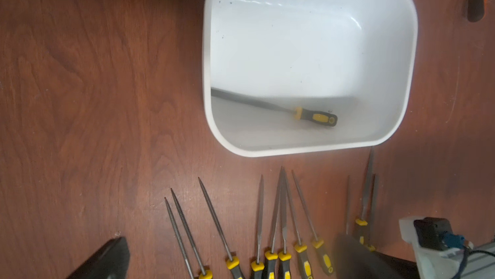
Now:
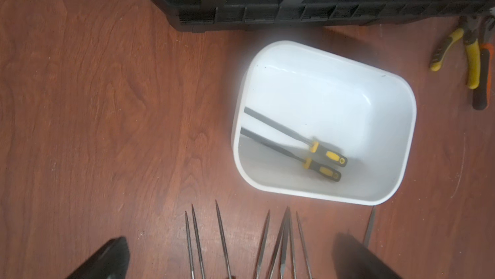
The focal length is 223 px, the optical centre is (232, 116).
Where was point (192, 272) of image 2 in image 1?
[186, 260]
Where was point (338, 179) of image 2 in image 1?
[334, 124]
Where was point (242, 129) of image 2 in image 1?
[213, 89]
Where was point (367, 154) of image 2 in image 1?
[363, 89]
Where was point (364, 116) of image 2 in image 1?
[355, 49]
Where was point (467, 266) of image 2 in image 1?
[462, 185]
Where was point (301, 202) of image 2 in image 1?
[296, 159]
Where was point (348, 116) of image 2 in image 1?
[338, 51]
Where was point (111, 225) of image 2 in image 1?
[75, 233]
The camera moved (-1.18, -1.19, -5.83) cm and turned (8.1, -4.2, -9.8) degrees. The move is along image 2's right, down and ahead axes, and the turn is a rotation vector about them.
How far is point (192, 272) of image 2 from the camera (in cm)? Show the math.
In image 1: (186, 260)
Lens distortion: small, but non-square pixels can throw off triangulation
Depth by eye ~ 31.1 cm
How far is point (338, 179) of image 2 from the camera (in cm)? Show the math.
In image 1: (334, 124)
Lens distortion: small
With the camera's turn undone = (334, 124) rotated by (-8.1, 4.2, 9.8) degrees = (351, 177)
Disparity in x = 351 - 338 = 13 px
Pixels from centre = 351 - 232 = 119 px
Depth = (focal length * move right - pixels from centre * move ahead) / disparity = (223 * (-1.18) - 119 * (-5.83)) / 13 = (-263.14 - (-693.77)) / 13 = 430.63 / 13 = 33.1 cm
